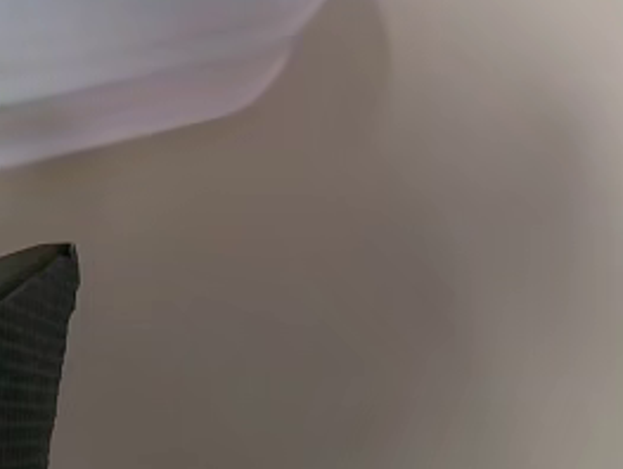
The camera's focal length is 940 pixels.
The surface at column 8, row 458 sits 76mm from the camera.
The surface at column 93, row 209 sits 110mm from the camera.
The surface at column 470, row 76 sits 135mm from the camera.
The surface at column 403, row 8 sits 134mm from the camera.
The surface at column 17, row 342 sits 81mm from the camera.
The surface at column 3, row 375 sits 76mm from the camera.
